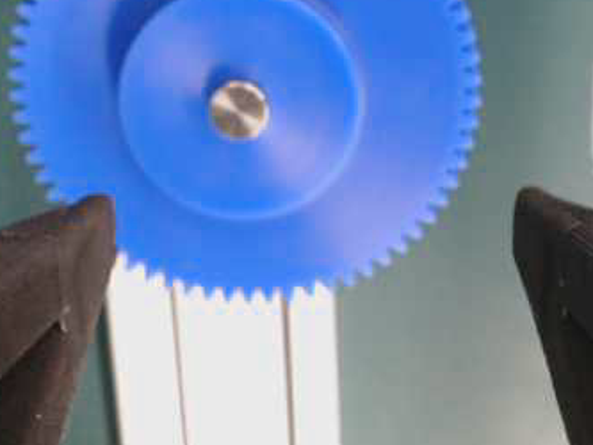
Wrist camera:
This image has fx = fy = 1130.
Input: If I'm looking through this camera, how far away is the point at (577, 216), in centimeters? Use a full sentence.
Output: The camera is separated from the point at (577, 216) by 14.4 centimeters.
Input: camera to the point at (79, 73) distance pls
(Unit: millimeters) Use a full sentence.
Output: The point at (79, 73) has a depth from the camera of 243 millimeters.
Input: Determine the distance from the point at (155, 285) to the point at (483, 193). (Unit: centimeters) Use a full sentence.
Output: The Euclidean distance from the point at (155, 285) to the point at (483, 193) measures 9.7 centimeters.
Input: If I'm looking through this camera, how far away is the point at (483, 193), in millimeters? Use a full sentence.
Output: The distance between the lens and the point at (483, 193) is 326 millimeters.
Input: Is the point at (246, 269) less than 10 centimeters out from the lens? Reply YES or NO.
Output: NO
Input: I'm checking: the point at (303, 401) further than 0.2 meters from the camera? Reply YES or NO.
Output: YES
